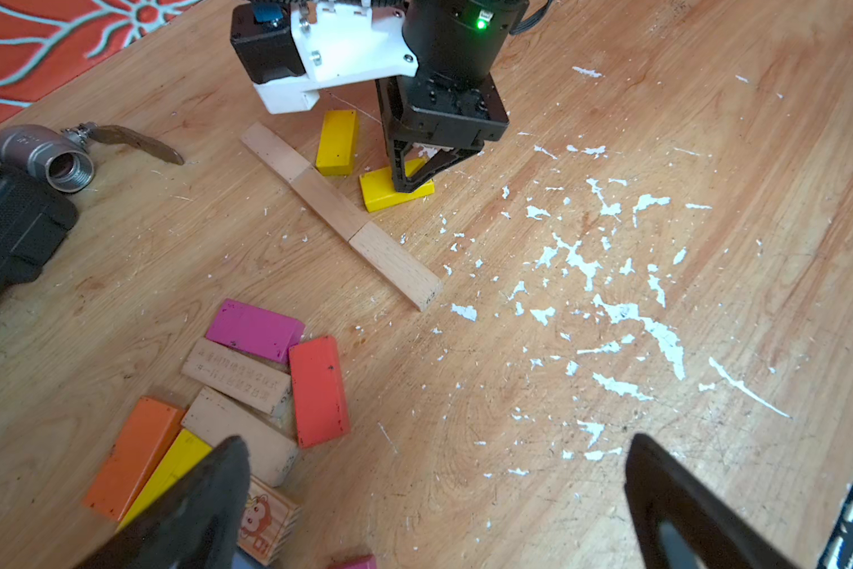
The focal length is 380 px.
Question: Up-down offset from the TCP line to the metal valve seen at column 47, row 158, per the wrist camera?
Answer: 0.3 cm up.

Question: Is the gripper going to be short of the metal valve seen at column 47, row 158 even after moving 48 cm in the direction it points? (yes/no)
Answer: No

Question: Which side of the fingers is the metal valve seen at column 47, row 158 on, and how far over?
Answer: I'd say 32.3 cm to the left.

